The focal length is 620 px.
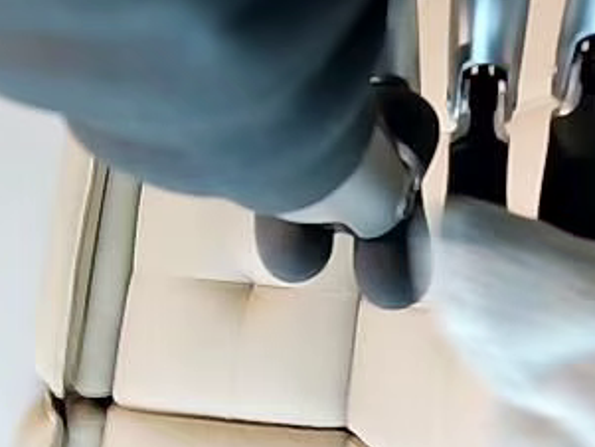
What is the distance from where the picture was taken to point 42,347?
0.937 metres

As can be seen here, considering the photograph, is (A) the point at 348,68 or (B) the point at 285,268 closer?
(A) the point at 348,68

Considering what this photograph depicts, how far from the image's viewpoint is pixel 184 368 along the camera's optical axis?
2.971 ft

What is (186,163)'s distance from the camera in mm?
67

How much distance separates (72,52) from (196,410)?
0.899 meters

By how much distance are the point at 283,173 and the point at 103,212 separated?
909 mm

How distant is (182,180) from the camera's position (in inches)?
2.81

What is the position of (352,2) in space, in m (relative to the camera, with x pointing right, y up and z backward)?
(0.006, 0.021, -0.061)

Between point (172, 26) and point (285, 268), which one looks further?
point (285, 268)

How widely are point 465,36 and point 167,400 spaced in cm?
84.7

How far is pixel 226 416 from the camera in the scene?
89.8 centimetres

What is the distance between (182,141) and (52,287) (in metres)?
0.949

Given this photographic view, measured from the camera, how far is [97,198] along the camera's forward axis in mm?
940

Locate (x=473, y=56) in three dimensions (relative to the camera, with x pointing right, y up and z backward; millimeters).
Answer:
(41, 39, -142)

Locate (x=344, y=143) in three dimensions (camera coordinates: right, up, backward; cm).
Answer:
(0.6, 1.0, -7.5)

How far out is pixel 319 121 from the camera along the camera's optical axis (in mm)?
67

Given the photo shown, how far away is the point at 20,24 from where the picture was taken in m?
0.052

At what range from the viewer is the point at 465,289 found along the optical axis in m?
0.120

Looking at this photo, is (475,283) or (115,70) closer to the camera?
(115,70)

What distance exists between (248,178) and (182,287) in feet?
2.844

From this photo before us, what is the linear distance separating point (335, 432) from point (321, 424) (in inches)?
0.88
